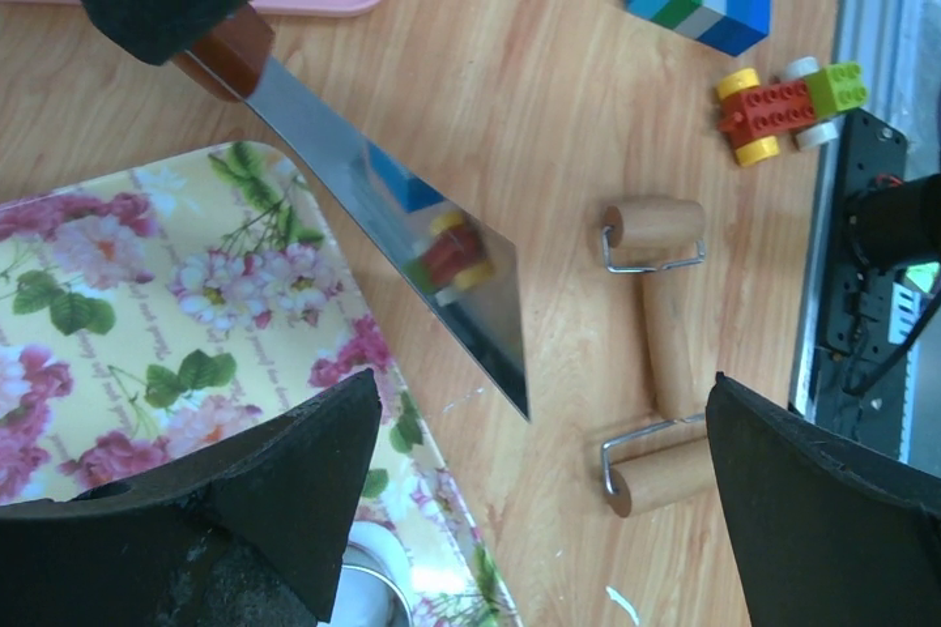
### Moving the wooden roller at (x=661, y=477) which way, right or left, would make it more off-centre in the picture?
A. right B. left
A. right

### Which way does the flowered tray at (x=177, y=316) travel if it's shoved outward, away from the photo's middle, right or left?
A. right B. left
B. left

